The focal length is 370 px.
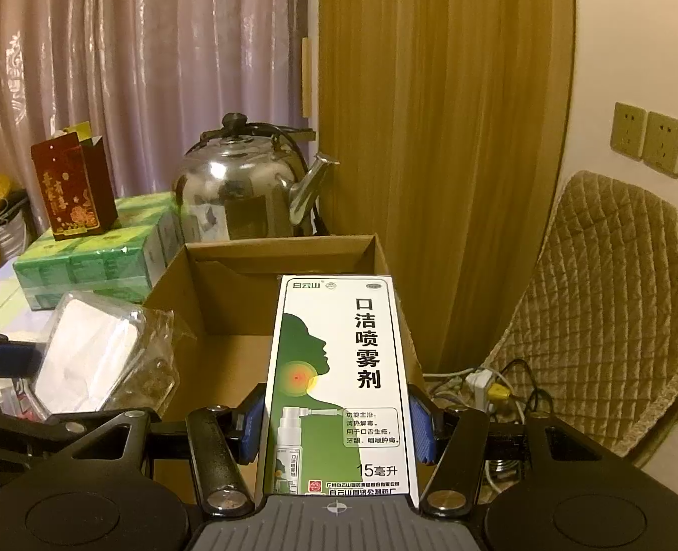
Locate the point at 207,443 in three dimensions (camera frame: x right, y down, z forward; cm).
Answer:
(-2.9, 3.7, 7.4)

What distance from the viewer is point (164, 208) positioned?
0.573 meters

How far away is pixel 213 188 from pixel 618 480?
0.534m

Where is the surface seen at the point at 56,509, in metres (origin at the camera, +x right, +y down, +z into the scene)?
(-0.047, 0.038, 0.039)

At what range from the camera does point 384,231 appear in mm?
718

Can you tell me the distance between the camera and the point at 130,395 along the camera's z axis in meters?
0.128

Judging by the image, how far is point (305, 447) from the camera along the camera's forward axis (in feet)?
0.354

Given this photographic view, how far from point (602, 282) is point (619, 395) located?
18.2cm

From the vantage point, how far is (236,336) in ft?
1.450

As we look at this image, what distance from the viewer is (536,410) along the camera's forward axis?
625 mm

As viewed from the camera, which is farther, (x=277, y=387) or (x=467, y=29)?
(x=467, y=29)

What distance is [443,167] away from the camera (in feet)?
2.159

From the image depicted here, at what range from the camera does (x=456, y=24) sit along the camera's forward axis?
52.2cm

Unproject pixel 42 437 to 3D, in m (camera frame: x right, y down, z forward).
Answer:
(-0.086, 0.045, 0.076)

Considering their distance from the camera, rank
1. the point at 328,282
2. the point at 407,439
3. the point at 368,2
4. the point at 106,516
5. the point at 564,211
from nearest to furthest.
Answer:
the point at 106,516, the point at 407,439, the point at 328,282, the point at 368,2, the point at 564,211

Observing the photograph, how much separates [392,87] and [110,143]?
1227 millimetres

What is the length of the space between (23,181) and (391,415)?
6.270 ft

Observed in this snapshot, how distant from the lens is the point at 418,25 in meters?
0.522

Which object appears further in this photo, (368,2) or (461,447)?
(368,2)

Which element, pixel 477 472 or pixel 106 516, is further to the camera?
pixel 477 472

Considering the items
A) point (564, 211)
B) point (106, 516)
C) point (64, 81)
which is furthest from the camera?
point (64, 81)

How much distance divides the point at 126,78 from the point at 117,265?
46.58 inches

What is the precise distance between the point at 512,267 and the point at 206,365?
68.0 centimetres
